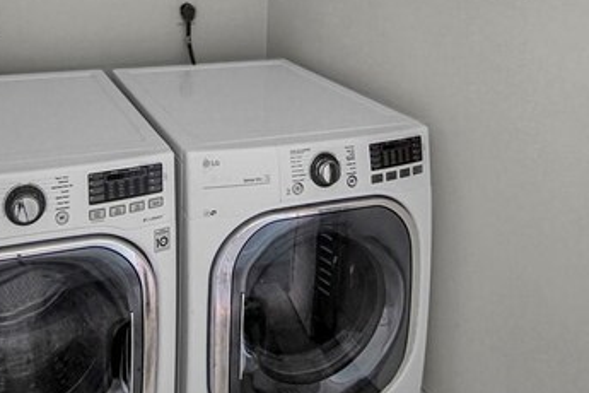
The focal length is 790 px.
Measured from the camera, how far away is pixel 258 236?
1763mm

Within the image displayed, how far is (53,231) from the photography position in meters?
1.58

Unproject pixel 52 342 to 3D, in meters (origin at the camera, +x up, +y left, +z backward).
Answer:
(-0.31, 0.52, -1.72)

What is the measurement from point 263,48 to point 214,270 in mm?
1361

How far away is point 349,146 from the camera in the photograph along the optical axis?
180cm

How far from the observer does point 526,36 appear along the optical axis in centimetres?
165

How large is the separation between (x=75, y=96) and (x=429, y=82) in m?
0.95

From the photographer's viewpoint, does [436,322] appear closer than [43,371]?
No

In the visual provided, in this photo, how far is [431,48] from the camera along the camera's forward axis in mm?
1966

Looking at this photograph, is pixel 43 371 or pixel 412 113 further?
pixel 412 113

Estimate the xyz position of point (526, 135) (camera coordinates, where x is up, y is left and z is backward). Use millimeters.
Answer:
(131, -500, -1684)

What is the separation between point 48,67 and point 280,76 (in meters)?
0.78

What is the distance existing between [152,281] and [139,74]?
0.90 m

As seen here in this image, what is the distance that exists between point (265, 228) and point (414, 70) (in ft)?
2.03

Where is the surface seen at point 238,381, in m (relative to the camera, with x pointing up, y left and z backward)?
(-0.42, 0.13, -1.83)

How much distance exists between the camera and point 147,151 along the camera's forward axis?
1686 millimetres

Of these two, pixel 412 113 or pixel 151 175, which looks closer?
pixel 151 175

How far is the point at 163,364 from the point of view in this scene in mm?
1747

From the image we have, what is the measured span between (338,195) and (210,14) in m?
1.22

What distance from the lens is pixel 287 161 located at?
175cm

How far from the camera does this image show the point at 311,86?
90.2 inches
